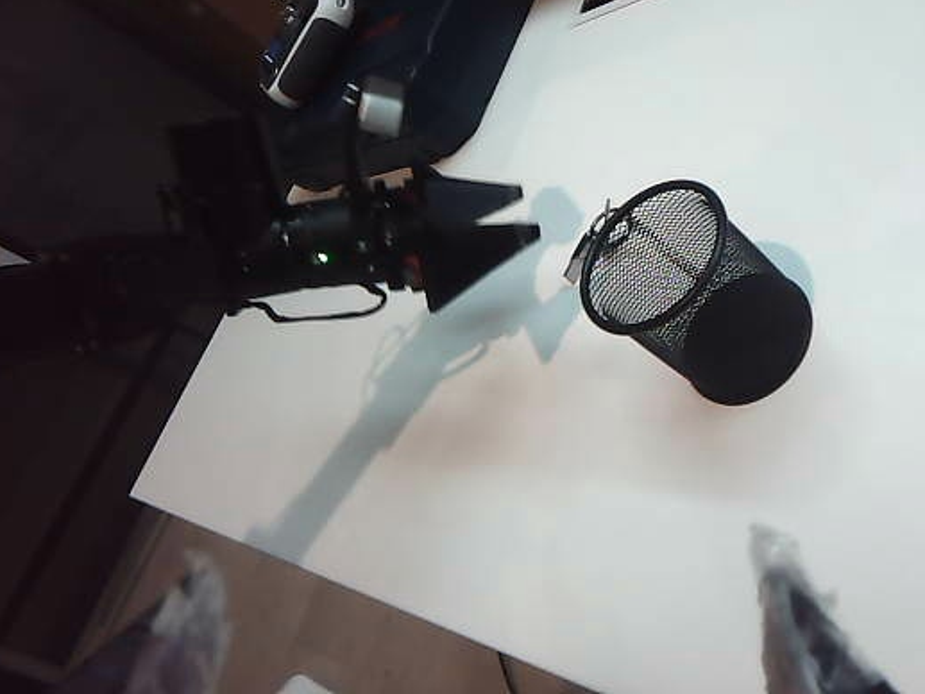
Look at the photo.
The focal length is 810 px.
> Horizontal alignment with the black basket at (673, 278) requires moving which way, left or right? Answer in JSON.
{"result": "right"}
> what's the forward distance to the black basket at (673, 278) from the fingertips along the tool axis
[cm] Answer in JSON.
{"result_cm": 32.7}
